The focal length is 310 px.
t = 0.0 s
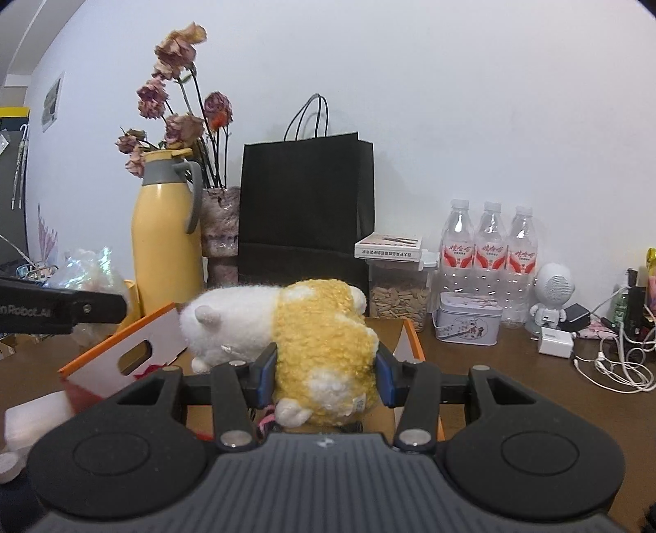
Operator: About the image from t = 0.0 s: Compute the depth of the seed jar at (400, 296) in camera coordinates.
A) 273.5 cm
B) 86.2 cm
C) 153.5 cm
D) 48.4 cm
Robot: D
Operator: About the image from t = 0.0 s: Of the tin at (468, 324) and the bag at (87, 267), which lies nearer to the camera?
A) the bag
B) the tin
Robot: A
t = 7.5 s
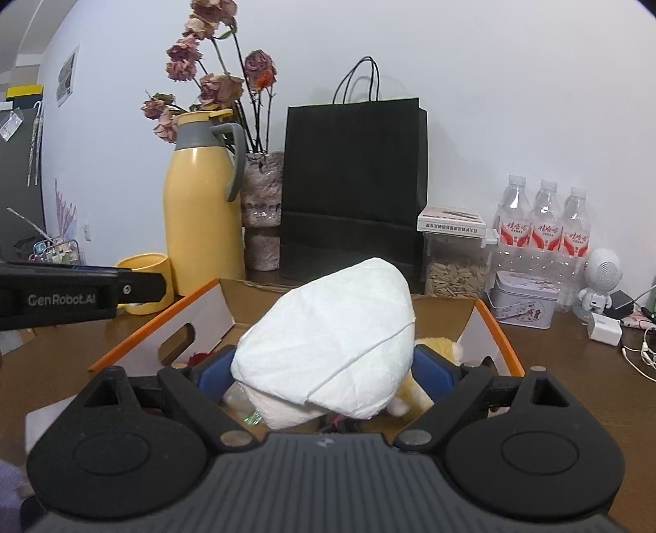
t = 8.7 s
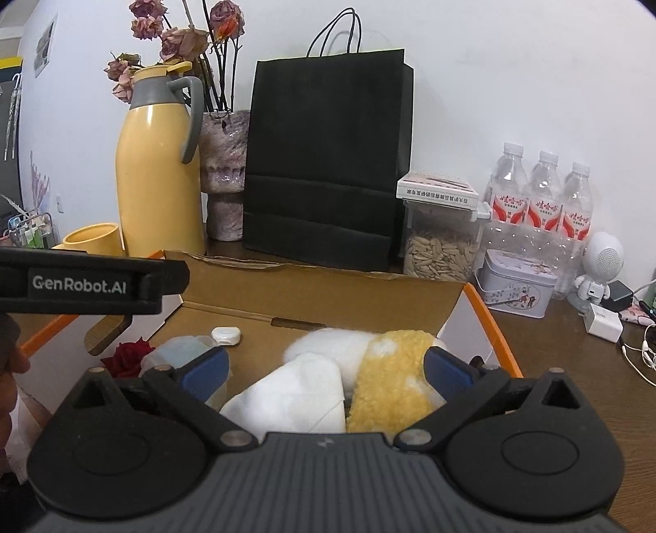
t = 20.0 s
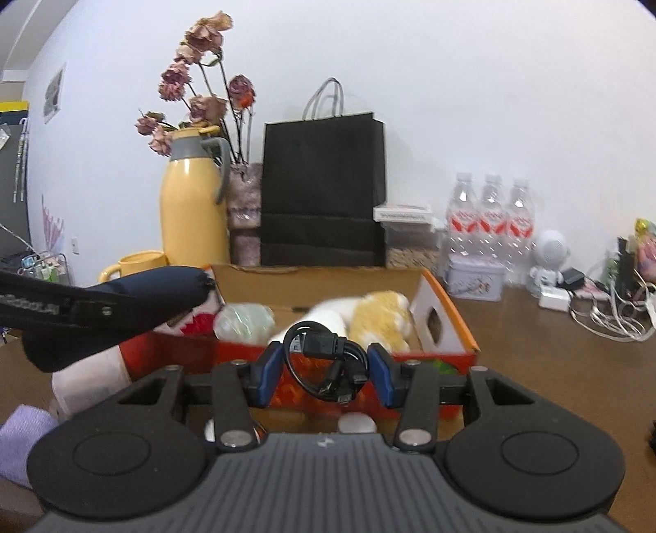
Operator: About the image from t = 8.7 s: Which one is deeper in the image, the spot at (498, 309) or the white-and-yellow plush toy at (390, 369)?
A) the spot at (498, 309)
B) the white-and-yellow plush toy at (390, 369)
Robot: A
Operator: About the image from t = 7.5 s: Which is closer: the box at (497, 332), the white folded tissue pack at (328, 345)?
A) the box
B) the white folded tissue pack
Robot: B
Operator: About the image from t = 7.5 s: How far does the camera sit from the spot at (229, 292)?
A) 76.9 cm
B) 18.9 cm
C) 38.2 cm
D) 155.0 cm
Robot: C
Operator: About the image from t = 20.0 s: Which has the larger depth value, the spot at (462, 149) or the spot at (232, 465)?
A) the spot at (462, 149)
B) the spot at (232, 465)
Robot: A
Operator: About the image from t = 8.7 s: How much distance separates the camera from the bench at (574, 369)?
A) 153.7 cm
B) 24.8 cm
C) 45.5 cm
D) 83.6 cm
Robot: B
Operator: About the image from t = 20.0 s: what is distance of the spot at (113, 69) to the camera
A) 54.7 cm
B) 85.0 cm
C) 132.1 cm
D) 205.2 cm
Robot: B
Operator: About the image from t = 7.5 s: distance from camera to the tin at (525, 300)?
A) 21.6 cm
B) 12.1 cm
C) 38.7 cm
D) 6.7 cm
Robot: C
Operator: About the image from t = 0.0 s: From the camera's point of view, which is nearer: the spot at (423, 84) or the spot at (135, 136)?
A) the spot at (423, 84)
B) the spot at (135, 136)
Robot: A
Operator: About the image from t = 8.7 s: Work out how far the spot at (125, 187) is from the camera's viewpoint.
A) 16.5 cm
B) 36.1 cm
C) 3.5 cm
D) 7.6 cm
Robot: B
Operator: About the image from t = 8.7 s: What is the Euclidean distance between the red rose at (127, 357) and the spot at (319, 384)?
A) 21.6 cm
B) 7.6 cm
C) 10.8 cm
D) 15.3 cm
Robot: D
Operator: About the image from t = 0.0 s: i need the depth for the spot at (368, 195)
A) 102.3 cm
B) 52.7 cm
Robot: B
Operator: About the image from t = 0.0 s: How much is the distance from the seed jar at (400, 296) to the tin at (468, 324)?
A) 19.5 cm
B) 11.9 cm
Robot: B
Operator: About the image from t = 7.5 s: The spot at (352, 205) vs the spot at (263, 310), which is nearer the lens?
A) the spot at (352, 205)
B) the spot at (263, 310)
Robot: B
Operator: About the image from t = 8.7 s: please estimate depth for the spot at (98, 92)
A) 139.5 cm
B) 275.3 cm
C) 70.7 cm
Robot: C
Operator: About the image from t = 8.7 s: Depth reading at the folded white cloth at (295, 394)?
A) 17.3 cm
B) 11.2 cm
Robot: A
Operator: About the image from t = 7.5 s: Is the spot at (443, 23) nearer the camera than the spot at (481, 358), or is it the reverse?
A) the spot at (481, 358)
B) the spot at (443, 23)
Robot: A
